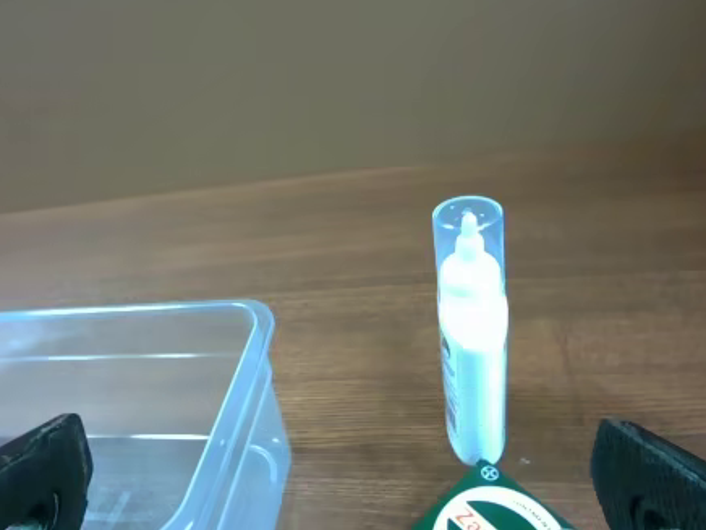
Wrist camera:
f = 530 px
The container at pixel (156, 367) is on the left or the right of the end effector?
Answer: Left, judging by the image.
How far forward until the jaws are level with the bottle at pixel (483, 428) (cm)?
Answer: That'd be 12.2 cm.
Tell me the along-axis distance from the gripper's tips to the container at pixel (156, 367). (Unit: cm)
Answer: Close to 17.0 cm.
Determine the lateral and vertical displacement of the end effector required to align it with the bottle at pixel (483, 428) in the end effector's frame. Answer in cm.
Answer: The in-plane displacement from the gripper axis to the bottle at pixel (483, 428) amounts to 6.1 cm to the right and 11.1 cm down.
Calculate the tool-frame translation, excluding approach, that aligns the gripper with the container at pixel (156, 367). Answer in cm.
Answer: Shift 11.4 cm to the left and 11.3 cm down.
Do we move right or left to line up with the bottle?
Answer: Right, judging by the image.
